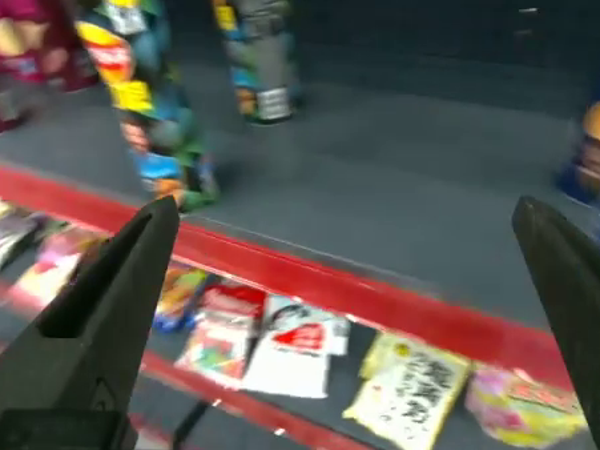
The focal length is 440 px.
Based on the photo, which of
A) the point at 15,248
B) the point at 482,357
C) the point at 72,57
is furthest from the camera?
the point at 15,248

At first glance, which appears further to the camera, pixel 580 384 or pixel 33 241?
pixel 33 241

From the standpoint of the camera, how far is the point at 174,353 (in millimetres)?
793

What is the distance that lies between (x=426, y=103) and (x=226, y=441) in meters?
0.939

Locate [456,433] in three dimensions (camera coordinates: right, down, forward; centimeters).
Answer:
(23.6, 31.3, 65.0)

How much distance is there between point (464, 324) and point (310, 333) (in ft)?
1.498

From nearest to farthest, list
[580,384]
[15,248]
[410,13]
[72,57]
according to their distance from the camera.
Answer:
1. [580,384]
2. [410,13]
3. [72,57]
4. [15,248]

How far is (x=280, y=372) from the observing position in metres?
0.727

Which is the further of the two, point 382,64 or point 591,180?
point 382,64

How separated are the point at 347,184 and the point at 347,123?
0.112m

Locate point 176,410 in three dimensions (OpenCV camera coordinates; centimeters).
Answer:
(-31.9, 48.3, 114.2)

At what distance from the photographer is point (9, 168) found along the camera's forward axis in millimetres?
528

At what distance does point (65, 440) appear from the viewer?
6.5 cm

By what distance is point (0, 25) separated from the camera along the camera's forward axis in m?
0.588

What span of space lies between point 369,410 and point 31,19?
720 mm

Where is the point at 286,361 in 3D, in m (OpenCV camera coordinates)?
(-0.021, 0.229, 0.732)

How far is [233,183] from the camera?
44.7cm

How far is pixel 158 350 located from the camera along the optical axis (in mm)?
802

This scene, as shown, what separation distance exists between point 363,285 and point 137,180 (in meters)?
0.274

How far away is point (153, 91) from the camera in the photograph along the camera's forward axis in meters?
0.319

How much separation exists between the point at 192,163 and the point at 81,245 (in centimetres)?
70.4

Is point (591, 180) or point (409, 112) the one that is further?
point (409, 112)

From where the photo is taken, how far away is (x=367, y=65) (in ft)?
1.842
